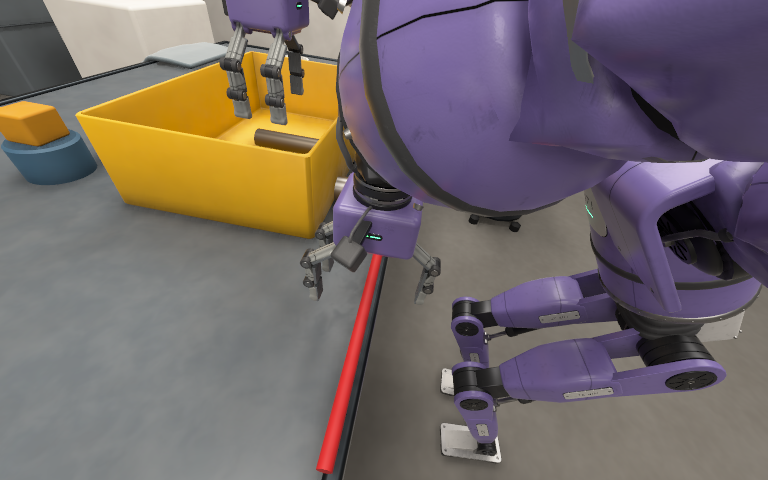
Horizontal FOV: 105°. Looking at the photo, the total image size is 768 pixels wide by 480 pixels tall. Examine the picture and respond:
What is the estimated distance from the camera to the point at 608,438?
44.39 inches

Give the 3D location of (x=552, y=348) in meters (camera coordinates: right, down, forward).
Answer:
(0.377, 0.243, 0.665)

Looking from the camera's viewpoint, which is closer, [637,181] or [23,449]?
[637,181]

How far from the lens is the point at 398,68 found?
8.8 cm

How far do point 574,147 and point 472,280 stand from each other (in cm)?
166.4

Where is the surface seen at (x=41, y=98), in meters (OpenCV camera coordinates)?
(-1.060, -0.438, 0.921)

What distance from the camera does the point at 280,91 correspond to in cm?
40.0

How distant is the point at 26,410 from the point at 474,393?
29.02 inches

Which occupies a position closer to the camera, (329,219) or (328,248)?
(328,248)

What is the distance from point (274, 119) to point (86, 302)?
1.265 ft

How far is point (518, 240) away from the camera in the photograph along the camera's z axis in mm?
1969

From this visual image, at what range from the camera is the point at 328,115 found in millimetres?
1019

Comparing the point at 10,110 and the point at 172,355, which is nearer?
the point at 172,355

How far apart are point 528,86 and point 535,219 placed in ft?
7.754

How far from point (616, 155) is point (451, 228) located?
1.955 meters

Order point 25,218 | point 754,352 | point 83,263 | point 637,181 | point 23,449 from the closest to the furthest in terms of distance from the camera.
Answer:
point 637,181
point 23,449
point 83,263
point 25,218
point 754,352

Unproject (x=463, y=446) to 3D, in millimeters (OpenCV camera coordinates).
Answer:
(272, 707, 1018)

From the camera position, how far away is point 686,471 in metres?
1.075

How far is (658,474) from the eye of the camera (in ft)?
3.471

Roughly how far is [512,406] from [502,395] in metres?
0.570

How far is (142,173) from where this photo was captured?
0.542 meters

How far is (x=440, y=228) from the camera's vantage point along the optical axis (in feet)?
6.459

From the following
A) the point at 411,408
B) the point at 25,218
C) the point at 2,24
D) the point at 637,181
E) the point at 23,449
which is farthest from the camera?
the point at 2,24
